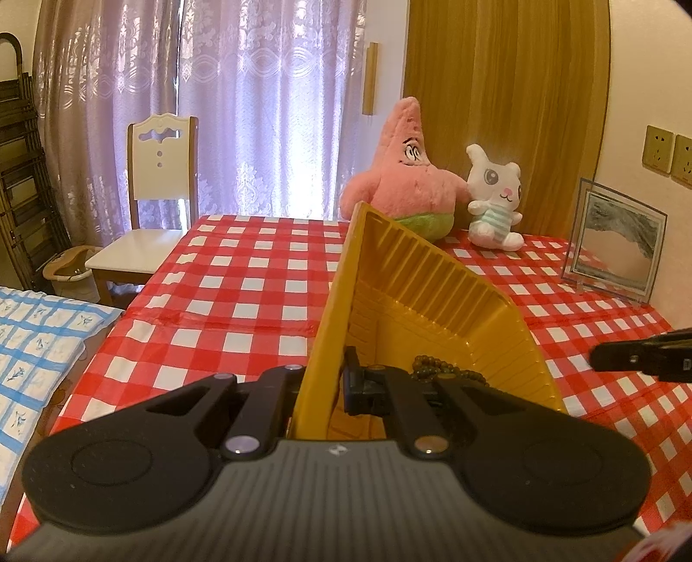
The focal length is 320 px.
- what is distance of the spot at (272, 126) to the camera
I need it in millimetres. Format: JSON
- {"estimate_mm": 1292}
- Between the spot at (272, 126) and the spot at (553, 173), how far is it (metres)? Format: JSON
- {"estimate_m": 1.132}
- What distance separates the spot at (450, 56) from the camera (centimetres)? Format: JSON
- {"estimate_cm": 46.0}
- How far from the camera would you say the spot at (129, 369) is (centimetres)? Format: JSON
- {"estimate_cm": 24.9}
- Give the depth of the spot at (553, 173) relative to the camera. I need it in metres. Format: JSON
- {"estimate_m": 0.572}
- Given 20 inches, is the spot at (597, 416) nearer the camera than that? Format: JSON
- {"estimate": true}
